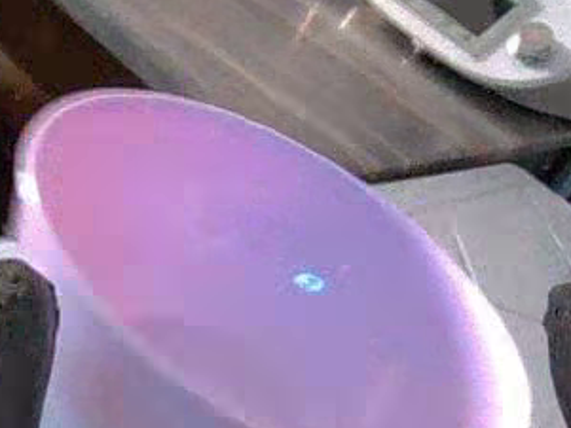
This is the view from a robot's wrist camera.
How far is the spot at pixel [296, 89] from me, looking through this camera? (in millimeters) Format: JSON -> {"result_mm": 533}
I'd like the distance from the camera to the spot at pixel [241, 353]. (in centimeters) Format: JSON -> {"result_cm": 24.4}
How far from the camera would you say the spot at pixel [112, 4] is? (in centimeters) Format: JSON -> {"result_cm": 49.3}
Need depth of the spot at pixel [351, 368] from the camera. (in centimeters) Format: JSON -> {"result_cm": 24.6}
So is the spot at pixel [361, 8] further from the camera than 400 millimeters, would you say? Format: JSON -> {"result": true}
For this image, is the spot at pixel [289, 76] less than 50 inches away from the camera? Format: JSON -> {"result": true}
